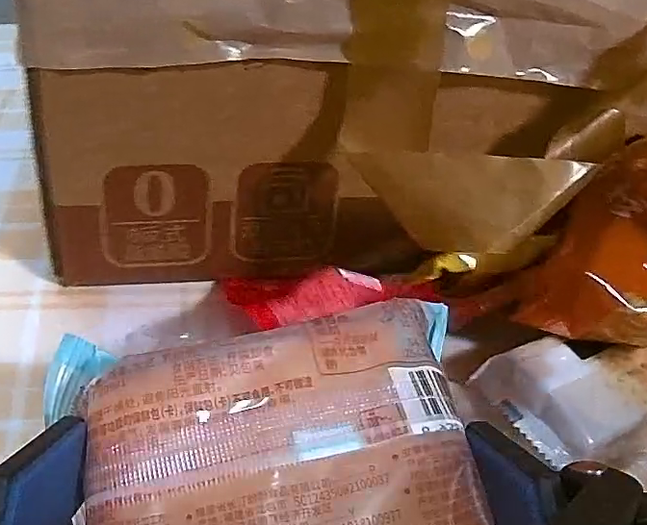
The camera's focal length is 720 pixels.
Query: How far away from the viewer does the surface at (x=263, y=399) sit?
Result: 0.132 m
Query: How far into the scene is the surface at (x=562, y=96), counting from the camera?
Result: 0.229 m
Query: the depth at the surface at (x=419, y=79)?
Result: 0.212 m
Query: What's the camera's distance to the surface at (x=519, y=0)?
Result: 0.205 m
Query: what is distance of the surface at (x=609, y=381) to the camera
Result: 0.214 m
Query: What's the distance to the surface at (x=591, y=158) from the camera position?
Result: 0.226 m
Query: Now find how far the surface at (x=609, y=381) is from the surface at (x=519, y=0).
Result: 0.122 m
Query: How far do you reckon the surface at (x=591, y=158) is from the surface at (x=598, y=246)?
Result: 0.030 m
